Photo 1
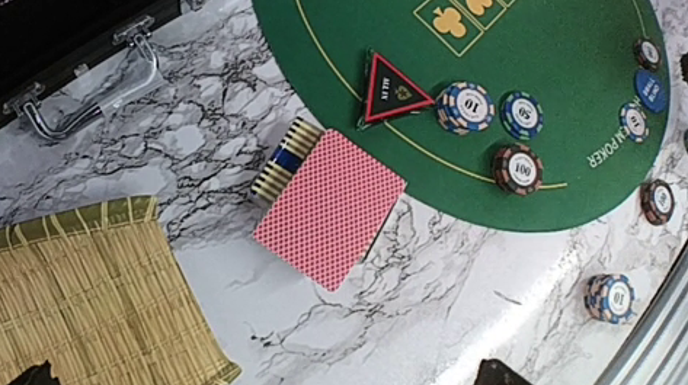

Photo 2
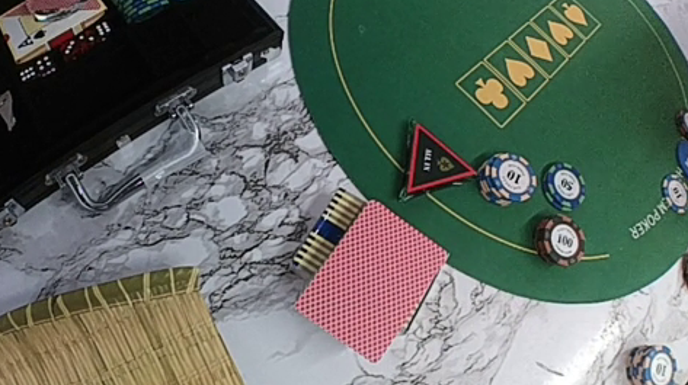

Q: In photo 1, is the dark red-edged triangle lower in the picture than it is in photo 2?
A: no
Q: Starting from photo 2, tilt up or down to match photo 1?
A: down
